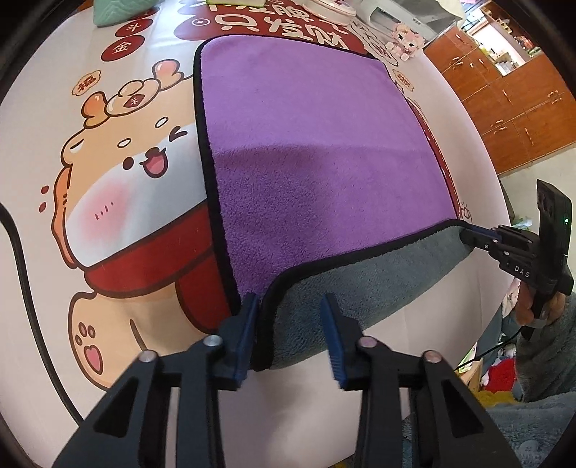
Depth of the surface at x=452, y=106 from the viewer? Roughly is fine. -> About 0.37 meters.
Say the depth of the purple towel @ x=309, y=151. Roughly is fine. -> Estimated at 0.16 meters.
What distance is the surface at x=117, y=157 from the camera at? Roughly is fine. -> It's roughly 0.11 meters from the lens.
I'd like the distance from the camera to the surface at x=308, y=78. Roughly is fine. -> The depth is 0.18 meters.
Is the surface at x=307, y=361 nearer to the point the photo was taken from than the surface at x=388, y=163? Return a boolean. -> true
Work out how far the surface at x=452, y=106 is from the purple towel @ x=309, y=151. Roughly is fine. -> It comes to 0.55 meters.
The surface at x=135, y=279 — depth? Roughly is fine. -> 0.11 meters or so.
Please give distance of the surface at x=117, y=157 from the surface at x=307, y=361. Roughly is fine. -> Straight line: 0.20 meters.
